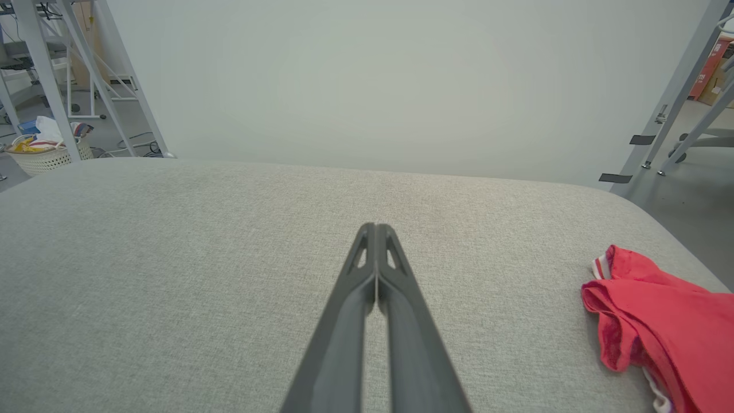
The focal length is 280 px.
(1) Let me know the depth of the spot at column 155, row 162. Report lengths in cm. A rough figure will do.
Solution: 53 centimeters.
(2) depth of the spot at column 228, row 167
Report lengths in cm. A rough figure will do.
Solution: 50 centimeters.
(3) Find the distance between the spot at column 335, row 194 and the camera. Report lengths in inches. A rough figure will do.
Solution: 16 inches.
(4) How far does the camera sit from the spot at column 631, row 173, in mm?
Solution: 614 millimeters.
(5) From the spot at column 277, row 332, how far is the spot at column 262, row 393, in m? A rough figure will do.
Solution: 0.05 meters.
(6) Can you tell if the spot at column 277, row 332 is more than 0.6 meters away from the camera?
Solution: No.
